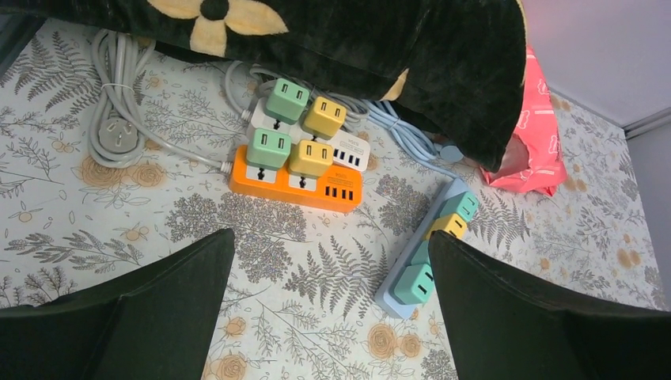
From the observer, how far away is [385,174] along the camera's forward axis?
1.620 ft

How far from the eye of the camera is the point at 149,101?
0.393 meters

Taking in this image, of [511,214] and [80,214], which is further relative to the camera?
[511,214]

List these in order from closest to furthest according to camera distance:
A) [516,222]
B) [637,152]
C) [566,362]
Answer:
[566,362] → [516,222] → [637,152]

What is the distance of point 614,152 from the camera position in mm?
787

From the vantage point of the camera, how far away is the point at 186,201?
0.371 metres

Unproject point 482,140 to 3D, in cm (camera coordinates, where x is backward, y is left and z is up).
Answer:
(-45.9, -19.6, 7.2)

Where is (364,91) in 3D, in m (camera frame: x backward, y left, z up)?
(-0.434, -0.035, 0.130)

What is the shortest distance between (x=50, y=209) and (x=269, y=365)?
261 mm

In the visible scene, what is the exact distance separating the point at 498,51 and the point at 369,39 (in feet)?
0.506

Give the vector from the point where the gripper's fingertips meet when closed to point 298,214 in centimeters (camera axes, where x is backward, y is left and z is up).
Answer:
(-27.0, 4.5, -0.6)

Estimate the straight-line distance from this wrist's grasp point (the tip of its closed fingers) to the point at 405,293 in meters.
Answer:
0.251

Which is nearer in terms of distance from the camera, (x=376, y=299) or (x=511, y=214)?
(x=376, y=299)

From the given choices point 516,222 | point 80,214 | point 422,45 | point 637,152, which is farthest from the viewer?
point 637,152

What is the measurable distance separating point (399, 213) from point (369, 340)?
17.4 centimetres

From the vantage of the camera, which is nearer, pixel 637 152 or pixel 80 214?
pixel 80 214

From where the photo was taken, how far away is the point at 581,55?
709 millimetres

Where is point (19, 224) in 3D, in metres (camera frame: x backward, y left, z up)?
(-0.307, 0.290, -0.028)

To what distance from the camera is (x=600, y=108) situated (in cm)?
82.7

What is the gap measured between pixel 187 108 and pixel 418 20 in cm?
28.9

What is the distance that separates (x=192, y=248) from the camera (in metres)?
0.120

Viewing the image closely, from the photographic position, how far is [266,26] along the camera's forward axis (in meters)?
0.358

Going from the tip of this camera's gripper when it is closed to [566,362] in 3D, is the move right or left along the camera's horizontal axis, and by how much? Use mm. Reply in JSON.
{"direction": "right", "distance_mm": 44}

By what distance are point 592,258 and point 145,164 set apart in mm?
741

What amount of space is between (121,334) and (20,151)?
1.215 feet

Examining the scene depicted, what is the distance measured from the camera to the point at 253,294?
0.367m

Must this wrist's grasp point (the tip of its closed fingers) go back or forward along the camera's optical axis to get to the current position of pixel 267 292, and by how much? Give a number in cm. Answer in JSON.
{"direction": "forward", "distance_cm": 22.4}
